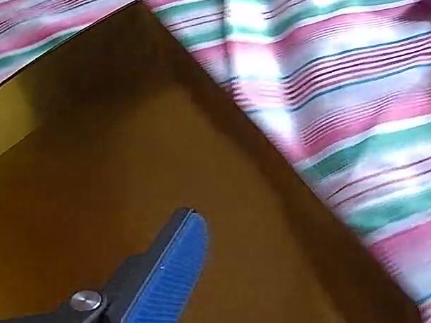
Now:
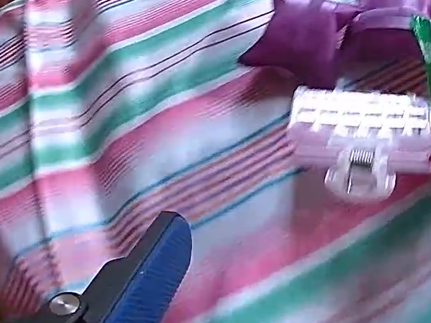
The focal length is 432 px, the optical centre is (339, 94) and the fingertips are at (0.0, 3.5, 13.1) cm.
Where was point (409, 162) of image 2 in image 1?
out of view
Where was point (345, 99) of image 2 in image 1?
out of view
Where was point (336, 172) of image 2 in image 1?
out of view
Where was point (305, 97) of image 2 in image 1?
out of view
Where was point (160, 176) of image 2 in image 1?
[337, 50]
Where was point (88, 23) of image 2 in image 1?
out of view
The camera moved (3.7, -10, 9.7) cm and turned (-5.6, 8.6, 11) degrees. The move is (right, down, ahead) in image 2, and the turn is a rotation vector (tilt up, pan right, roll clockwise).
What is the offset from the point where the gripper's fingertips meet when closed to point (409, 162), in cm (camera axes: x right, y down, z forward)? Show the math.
In image 1: out of view, so can't triangulate
Depth ≈ 18.6 cm
Right of the camera = (x - centre x) · depth / focal length = (409 - 339) · 18.6 / 432 = 3.0 cm
Down from the camera = (y - centre y) · depth / focal length = (162 - 94) · 18.6 / 432 = 2.9 cm
From the fingertips = (right, down, depth) - fingertips = (3.0, 2.9, 18.6) - (0.0, 3.5, 13.1) = (3.0, -0.6, 5.5) cm
If I closed now, would that point be between the fingertips? no
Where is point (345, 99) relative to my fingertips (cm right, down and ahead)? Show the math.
In image 1: out of view, so can't triangulate
Depth ≈ 20.1 cm
Right of the camera = (x - centre x) · depth / focal length = (345 - 339) · 20.1 / 432 = 0.3 cm
Down from the camera = (y - centre y) · depth / focal length = (99 - 94) · 20.1 / 432 = 0.2 cm
From the fingertips = (right, down, depth) - fingertips = (0.3, 0.2, 20.1) - (0.0, 3.5, 13.1) = (0.3, -3.3, 7.0) cm
If I closed now, would that point be between the fingertips? no
